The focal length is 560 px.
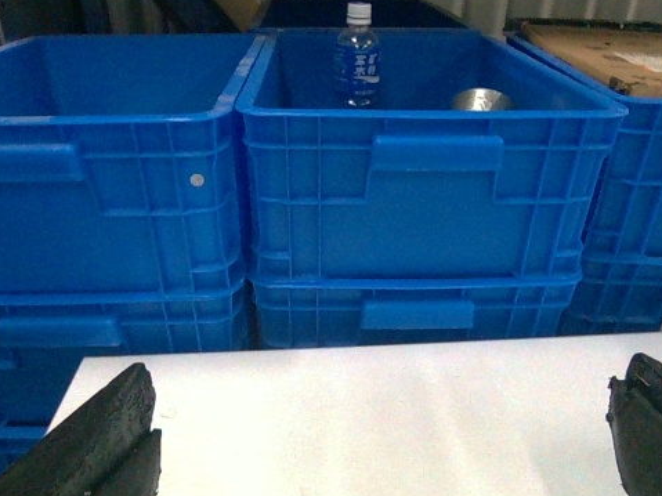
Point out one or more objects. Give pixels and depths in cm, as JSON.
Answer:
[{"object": "bare white table", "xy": [369, 441], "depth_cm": 41.5}]

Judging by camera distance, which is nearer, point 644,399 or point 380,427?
point 644,399

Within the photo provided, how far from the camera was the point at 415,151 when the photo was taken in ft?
1.423

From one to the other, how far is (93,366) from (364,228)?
265 millimetres

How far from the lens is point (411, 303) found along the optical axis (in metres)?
0.514

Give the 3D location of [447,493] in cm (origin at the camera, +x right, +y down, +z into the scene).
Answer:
(7.8, 16.7, 37.3)

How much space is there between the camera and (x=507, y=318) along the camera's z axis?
0.533 metres

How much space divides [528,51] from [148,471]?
747mm

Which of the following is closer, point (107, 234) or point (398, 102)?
point (107, 234)

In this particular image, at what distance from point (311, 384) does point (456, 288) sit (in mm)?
158

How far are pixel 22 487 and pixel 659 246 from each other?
60.1cm

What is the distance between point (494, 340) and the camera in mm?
544

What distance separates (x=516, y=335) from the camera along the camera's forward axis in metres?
0.544

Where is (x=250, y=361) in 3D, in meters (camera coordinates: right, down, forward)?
(-0.071, 0.100, 0.491)

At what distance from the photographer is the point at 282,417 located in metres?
0.436

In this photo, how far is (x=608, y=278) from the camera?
559mm

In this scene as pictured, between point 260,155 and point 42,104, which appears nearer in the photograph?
point 260,155

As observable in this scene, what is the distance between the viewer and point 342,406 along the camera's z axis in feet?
1.459
